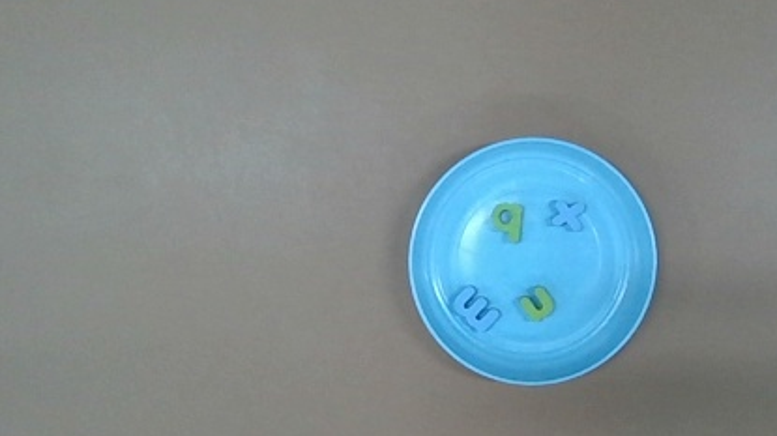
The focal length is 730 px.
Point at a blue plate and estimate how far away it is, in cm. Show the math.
Location: (532, 240)
Edges: (409, 261), (656, 261)
Size in the image = 656 − 409 = 247 px
Actual size ≈ 20.0 cm
Distance = focal length × actual size ÷ size in the image = 730 × 20.0 ÷ 247 = 59.1 cm
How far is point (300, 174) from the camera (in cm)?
60.3
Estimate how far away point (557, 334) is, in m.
0.61
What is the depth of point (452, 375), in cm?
61.5
